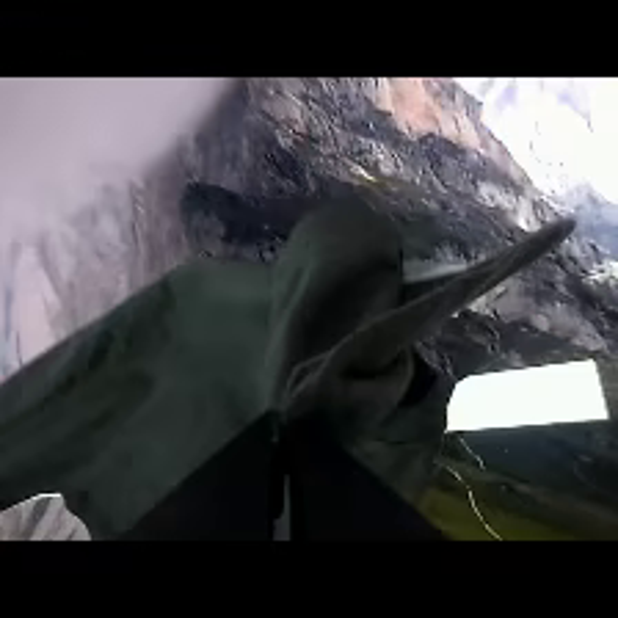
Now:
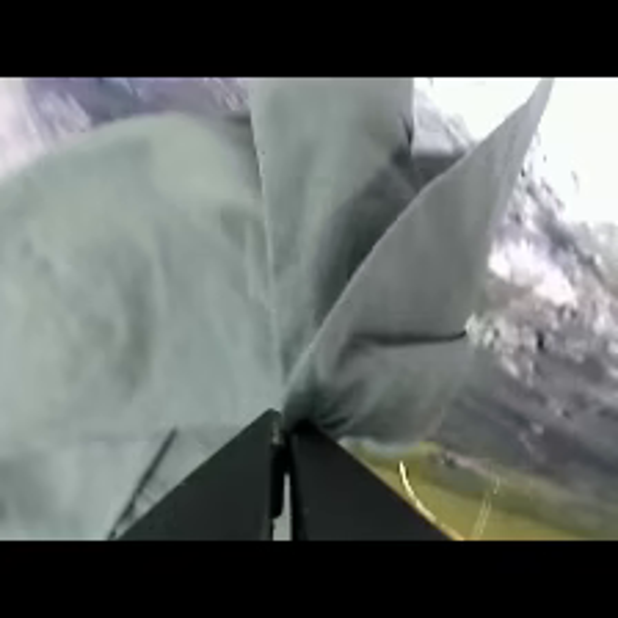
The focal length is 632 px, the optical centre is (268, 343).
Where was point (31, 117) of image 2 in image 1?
[178, 226]
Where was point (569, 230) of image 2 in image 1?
[597, 289]
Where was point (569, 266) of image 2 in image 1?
[600, 318]
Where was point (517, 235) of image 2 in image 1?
[553, 295]
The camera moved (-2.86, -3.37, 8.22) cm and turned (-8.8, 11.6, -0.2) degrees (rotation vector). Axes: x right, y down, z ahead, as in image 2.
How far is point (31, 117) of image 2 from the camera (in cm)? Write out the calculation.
In image 1: (178, 226)
Lens distortion: small
Without the rotation = (178, 226) rotated by (8.8, -11.6, 0.2) degrees = (35, 112)
Disparity in y = 112 − 117 = -5 px, too small to triangulate
Depth by eye ≈ 39.8 cm
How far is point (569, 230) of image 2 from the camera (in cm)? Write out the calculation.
In image 1: (597, 289)
Lens distortion: small
Without the rotation = (597, 289) rotated by (8.8, -11.6, 0.2) degrees = (454, 198)
Disparity in x = 454 − 569 = -115 px
Pixels from centre = 454 − 268 = 186 px
Depth = (focal length × move right − pixels from centre × move ahead) ÷ disparity = (632 × (-2.86) − 186 × 8.22) ÷ (-115) = (-1807.52 − 1528.92) ÷ (-115) = -3336.44 ÷ (-115) = 29.0 cm
